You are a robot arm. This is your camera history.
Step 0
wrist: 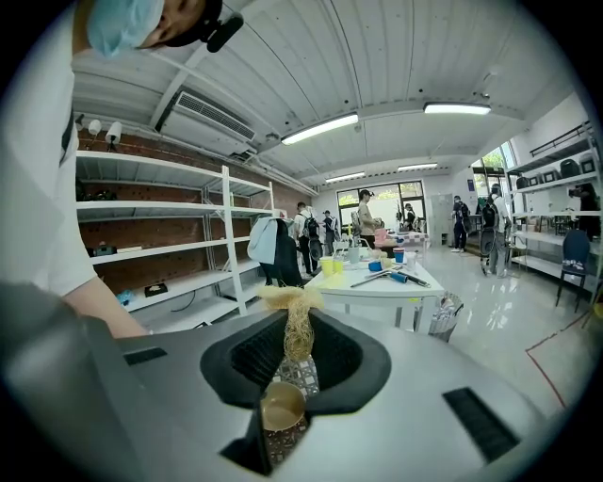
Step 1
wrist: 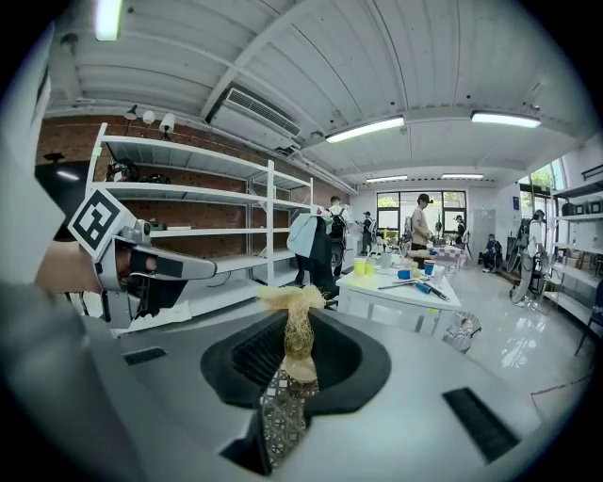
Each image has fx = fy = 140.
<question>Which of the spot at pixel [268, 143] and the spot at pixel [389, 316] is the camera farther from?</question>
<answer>the spot at pixel [268, 143]</answer>
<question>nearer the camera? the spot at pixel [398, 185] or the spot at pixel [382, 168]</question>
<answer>the spot at pixel [382, 168]</answer>
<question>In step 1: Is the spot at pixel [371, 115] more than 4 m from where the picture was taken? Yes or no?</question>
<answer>no</answer>
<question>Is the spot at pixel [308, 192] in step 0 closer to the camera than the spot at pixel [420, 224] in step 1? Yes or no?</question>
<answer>no</answer>
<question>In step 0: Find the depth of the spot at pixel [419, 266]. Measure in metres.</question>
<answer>0.67 m</answer>
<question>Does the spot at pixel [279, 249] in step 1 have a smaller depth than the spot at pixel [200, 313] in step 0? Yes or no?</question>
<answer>no</answer>
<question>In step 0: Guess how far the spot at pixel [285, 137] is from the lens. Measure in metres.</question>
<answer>1.95 m</answer>
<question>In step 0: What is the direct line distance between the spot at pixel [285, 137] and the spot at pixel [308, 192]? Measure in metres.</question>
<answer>3.18 m</answer>
